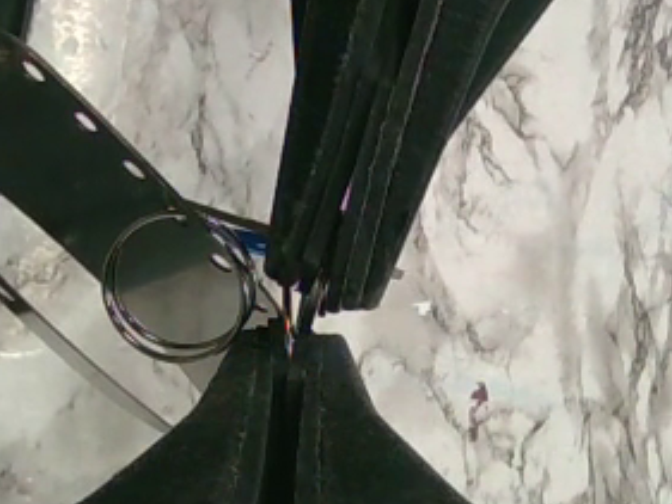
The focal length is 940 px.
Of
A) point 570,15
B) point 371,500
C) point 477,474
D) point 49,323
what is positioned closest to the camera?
point 371,500

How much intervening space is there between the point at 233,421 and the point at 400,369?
285 mm

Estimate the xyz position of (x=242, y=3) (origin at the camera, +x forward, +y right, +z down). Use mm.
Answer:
(368, -37, -98)

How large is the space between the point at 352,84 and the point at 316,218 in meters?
0.02

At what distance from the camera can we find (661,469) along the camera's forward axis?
0.45m

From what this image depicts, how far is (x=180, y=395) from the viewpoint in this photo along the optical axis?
13.19 inches

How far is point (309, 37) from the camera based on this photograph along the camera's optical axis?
0.358ft

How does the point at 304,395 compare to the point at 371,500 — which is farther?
the point at 304,395

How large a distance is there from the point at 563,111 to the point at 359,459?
385mm

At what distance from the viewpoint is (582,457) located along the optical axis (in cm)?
42.7

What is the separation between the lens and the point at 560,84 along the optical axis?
0.45 m

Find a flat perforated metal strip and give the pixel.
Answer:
(34, 118)

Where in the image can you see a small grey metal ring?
[178, 285]

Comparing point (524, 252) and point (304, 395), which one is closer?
point (304, 395)

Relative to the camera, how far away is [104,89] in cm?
33.5

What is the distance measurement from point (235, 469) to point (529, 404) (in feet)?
1.13

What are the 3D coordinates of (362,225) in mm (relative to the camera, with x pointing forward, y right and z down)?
(116, 3, -3)

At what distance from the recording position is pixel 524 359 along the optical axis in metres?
0.42

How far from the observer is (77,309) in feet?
1.05
